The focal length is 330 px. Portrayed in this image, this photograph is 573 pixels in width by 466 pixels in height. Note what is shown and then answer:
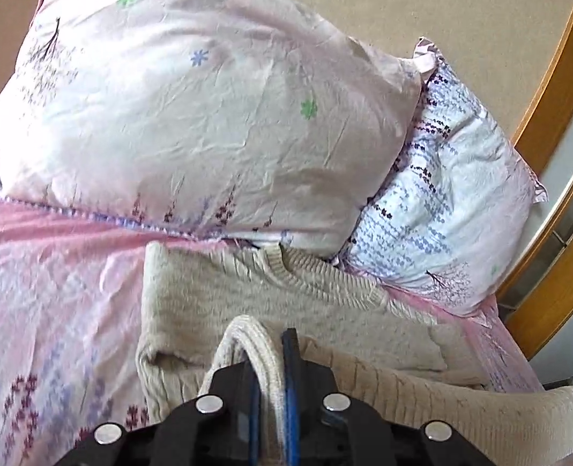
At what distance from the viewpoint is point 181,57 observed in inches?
11.41

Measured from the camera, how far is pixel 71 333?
22.2 centimetres

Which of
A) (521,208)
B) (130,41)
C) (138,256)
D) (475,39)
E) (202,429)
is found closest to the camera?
(202,429)

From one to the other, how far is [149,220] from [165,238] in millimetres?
33

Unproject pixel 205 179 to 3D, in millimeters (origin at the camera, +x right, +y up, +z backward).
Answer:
(-87, 59, -345)

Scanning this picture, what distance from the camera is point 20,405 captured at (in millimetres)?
149

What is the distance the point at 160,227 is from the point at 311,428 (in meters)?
0.358

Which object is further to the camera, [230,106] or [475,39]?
[475,39]

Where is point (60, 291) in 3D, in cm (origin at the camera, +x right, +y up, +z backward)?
(-20.8, -5.0, -24.8)

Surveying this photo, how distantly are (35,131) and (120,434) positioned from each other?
354 millimetres

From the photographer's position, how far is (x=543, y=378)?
4.529ft

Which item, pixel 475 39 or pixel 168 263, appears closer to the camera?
pixel 168 263

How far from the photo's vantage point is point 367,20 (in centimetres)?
42.8

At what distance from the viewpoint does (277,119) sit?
344 mm

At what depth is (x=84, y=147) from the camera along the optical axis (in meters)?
0.287

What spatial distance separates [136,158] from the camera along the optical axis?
309 mm

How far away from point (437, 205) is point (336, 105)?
239mm

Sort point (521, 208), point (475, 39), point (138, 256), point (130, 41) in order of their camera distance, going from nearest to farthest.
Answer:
point (130, 41)
point (138, 256)
point (475, 39)
point (521, 208)

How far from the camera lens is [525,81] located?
522 millimetres

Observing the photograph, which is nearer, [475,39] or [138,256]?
[138,256]

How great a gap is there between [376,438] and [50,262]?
327 mm

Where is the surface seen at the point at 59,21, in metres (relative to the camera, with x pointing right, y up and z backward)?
(-0.254, 0.252, -0.252)
